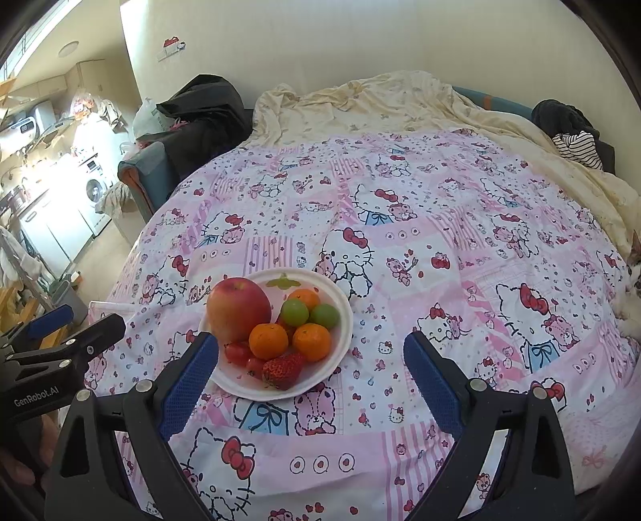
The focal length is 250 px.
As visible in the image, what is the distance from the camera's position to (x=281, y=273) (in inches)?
14.35

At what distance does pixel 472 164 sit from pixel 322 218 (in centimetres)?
48.4

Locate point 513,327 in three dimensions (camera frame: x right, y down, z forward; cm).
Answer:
(24.3, 7.2, 21.5)

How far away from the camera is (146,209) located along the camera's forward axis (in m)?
0.57

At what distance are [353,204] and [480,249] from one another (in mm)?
249

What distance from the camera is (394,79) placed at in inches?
43.83

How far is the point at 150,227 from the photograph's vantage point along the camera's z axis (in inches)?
18.40

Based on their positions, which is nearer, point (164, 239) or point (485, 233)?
point (485, 233)

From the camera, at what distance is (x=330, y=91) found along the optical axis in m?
1.21

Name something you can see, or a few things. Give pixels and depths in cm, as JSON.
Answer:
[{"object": "large red-yellow apple", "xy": [237, 307], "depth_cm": 26.9}, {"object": "strawberry", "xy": [283, 371], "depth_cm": 22.8}, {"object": "white plate", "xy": [345, 317], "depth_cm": 29.0}]

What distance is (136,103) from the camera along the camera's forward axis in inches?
83.84

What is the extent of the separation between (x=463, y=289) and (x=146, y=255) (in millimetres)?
551

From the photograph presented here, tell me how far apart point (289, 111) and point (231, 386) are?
4.710ft

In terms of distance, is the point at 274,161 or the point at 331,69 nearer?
the point at 274,161

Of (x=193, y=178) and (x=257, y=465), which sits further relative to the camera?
(x=193, y=178)

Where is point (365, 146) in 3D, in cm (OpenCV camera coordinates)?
(17.8, -38.7, 71.4)

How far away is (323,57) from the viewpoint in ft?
3.73

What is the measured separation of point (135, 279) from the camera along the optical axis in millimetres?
377
